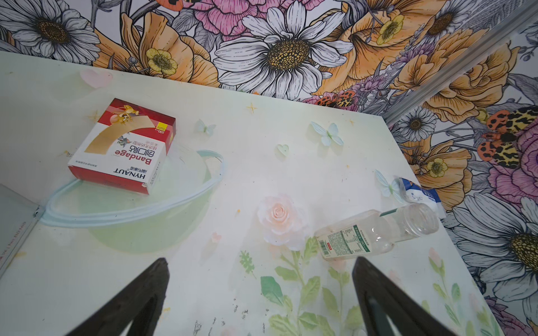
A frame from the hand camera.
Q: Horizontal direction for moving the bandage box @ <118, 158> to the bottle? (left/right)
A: right
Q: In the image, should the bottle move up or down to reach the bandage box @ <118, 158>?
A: up
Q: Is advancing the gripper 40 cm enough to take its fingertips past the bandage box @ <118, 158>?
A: yes
